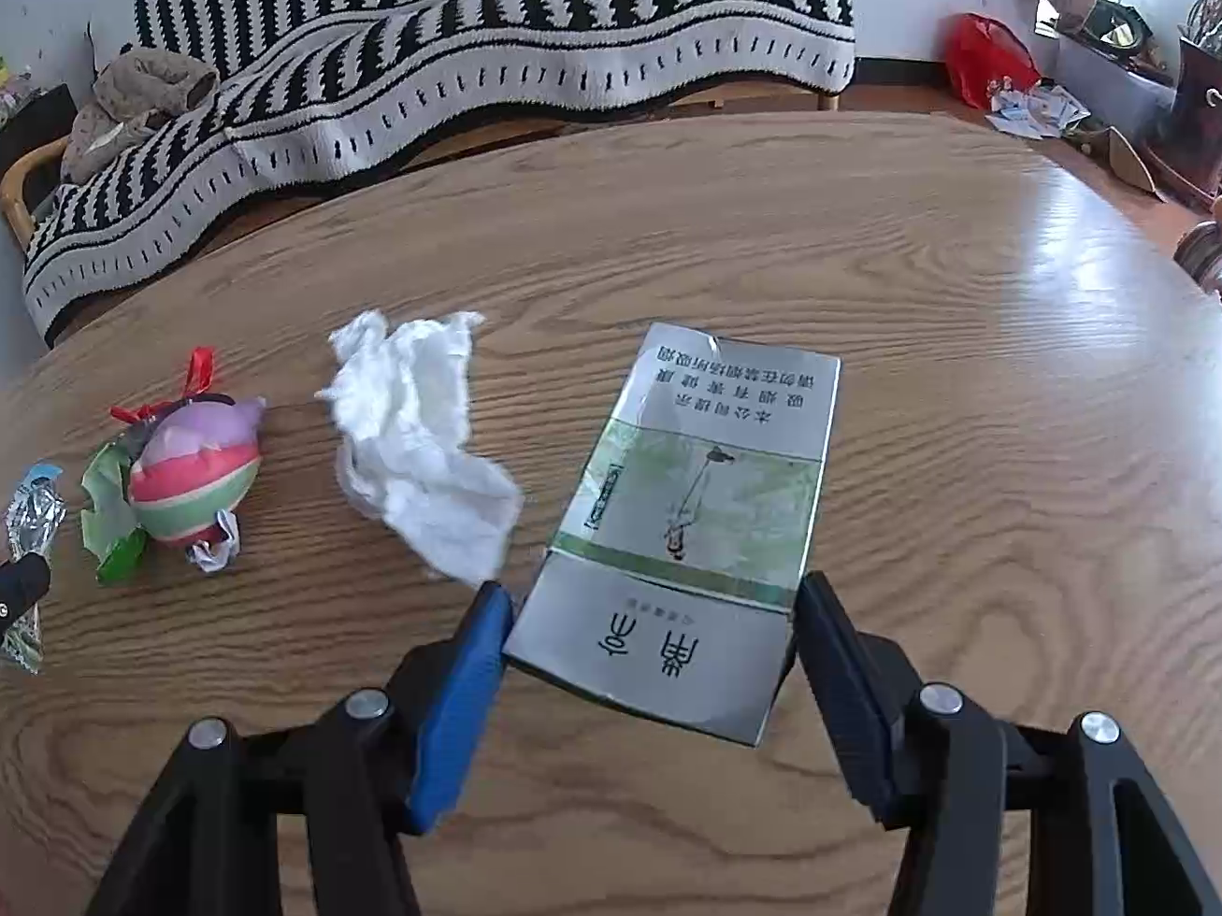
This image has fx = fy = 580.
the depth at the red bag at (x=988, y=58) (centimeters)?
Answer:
Looks like 138.7 cm.
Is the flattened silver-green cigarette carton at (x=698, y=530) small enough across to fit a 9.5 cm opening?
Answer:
Yes
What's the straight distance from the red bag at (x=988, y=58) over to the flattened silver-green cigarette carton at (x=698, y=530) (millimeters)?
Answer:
Around 2198 mm.
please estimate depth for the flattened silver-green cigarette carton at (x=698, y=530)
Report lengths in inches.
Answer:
Maybe 4.9 in.
